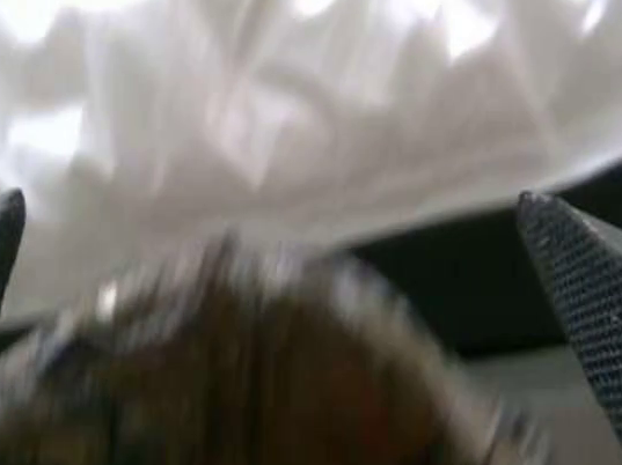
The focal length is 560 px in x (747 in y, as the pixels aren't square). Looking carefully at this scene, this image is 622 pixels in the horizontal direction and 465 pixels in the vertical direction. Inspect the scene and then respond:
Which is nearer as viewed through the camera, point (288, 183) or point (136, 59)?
point (136, 59)

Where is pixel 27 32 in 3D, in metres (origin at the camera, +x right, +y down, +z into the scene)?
(-0.174, -0.092, 0.318)

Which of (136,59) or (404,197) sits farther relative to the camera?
(404,197)

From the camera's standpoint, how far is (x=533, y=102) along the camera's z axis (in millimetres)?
398

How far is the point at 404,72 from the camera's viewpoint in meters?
0.370

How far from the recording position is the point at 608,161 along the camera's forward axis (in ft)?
1.353

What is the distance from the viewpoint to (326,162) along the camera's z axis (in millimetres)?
391

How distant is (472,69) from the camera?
1.237 feet

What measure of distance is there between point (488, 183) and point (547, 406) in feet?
0.641

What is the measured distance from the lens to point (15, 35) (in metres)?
0.317

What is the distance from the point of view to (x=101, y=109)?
1.116 feet

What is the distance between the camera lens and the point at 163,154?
36.3 centimetres

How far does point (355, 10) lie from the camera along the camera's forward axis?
35.0 cm

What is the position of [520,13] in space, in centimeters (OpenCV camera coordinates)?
(12.9, -10.3, 36.9)

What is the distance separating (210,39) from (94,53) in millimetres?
72

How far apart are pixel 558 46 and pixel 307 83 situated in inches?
6.39

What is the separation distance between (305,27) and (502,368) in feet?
1.016

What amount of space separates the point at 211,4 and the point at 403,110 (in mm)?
136

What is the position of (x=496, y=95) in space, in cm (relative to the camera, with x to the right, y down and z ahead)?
(11.9, -6.8, 38.9)

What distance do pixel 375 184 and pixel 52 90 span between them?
0.729ft
